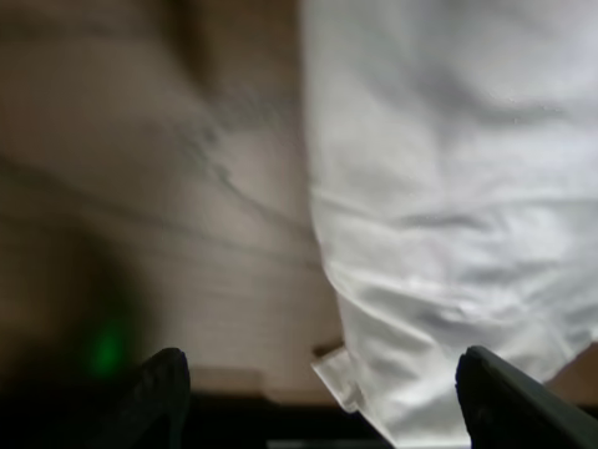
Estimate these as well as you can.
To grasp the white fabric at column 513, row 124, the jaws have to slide right.
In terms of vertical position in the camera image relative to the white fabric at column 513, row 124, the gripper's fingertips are further down.
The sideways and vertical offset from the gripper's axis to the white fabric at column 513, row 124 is 2.9 inches right and 1.5 inches up.
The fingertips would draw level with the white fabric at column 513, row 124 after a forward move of 3.4 inches.
